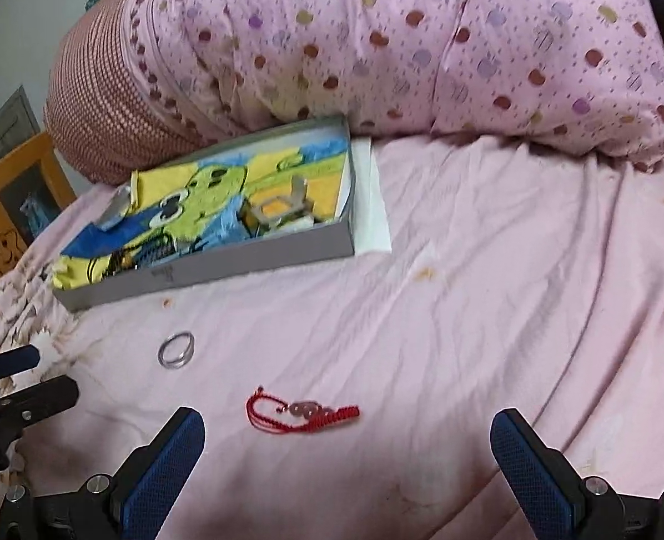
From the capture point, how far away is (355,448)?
14.3 cm

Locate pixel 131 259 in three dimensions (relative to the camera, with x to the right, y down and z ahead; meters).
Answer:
(-0.214, -0.017, 0.321)

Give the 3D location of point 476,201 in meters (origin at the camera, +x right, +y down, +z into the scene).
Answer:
(0.124, -0.062, 0.274)

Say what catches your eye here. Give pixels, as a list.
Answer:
- red cord bracelet [306,415]
- silver ring [176,351]

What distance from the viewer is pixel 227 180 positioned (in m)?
0.421

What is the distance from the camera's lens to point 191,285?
0.281 meters

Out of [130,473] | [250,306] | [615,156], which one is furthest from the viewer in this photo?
[615,156]

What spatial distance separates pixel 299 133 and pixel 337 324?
1.044ft

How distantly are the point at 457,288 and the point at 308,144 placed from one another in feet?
1.026

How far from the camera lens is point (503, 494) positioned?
101 mm

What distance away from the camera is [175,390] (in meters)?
0.194

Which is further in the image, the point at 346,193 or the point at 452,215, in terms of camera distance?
the point at 346,193

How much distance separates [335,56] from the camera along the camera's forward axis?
1.068 ft

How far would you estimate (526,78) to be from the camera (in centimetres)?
25.8

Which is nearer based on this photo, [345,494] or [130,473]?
[130,473]

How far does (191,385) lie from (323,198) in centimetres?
21.2

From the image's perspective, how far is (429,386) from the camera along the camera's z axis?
0.158m

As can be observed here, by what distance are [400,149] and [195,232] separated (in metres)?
0.252
